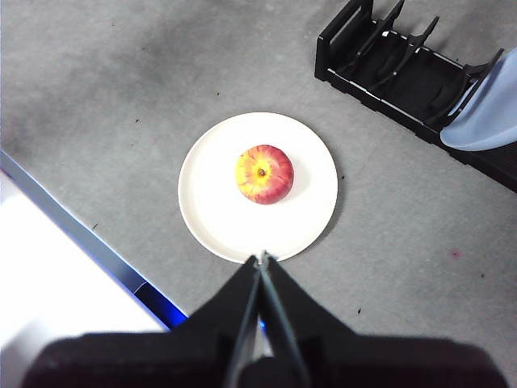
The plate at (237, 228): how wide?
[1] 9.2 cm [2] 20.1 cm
2

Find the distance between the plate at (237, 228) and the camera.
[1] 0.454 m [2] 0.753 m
1

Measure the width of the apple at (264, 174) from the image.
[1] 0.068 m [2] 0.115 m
1

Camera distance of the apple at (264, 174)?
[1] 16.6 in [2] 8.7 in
1

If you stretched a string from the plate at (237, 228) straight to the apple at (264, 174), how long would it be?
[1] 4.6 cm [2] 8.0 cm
2

